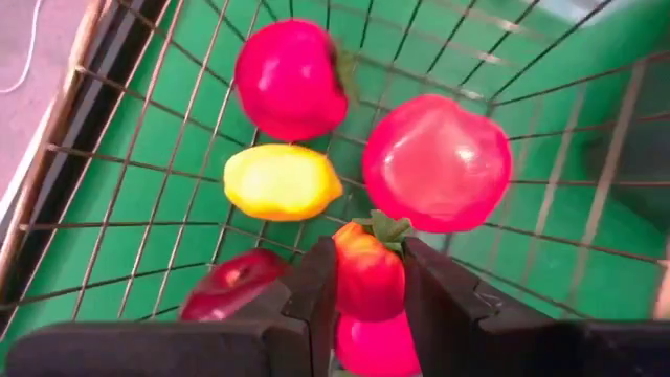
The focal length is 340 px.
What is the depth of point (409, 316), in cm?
9.3
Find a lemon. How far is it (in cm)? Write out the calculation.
Position in the image: (280, 180)
Opposite edges: (223, 182), (340, 182)
Apparent size = 340 - 223 = 117 px
Actual size ≈ 6.8 cm
Depth = focal length · actual size / apparent size = 340 · 6.8 / 117 = 19.8 cm
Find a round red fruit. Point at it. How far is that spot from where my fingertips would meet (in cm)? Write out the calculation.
Where the fingertips would meet: pixel (369, 251), depth ≈ 11.0 cm
Round red fruit: pixel (290, 78), depth ≈ 16.9 cm
Ahead = object depth - fingertip depth = 16.9 - 11.0 = 5.9 cm
Right of the fingertips ≈ -3.4 cm
Down from the fingertips ≈ -7.6 cm
Straight-line distance = √(ahead² + right² + down²) = √(5.9² + (-3.4)² + (-7.6)²) = 10.2 cm
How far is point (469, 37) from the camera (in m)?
0.240
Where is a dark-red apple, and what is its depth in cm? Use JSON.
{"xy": [226, 288], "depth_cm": 17.7}
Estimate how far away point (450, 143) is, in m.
0.179
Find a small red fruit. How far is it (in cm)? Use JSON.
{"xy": [369, 274], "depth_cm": 9.6}
